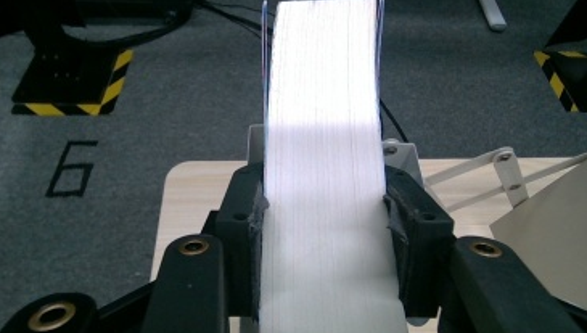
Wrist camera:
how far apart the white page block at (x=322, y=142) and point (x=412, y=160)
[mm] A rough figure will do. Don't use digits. One hundred thirty-six millimetres.
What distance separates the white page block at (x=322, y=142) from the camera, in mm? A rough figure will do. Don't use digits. One hundred four millimetres.
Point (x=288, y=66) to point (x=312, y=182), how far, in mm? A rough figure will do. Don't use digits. Forty-eight millimetres.
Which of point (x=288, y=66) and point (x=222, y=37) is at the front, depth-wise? Point (x=288, y=66).
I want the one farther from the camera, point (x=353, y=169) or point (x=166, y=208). Point (x=166, y=208).
